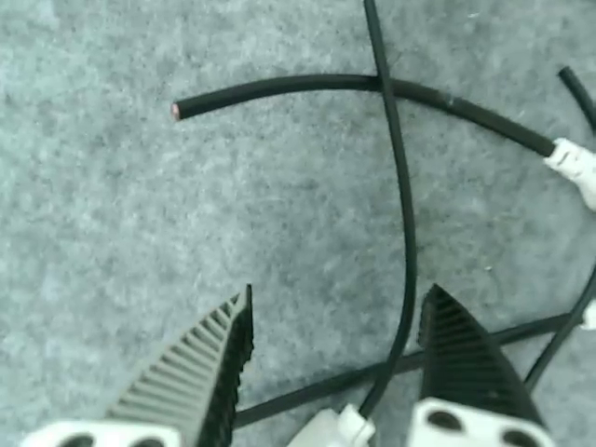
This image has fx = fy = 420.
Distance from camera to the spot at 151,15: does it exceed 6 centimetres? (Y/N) Y
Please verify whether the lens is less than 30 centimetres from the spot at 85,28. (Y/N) Y
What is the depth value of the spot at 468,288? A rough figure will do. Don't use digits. fifteen centimetres
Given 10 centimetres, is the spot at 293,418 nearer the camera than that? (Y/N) N
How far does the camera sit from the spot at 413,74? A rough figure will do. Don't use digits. fourteen centimetres
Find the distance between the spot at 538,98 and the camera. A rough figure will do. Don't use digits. fourteen centimetres
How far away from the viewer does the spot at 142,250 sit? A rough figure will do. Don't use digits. thirteen centimetres
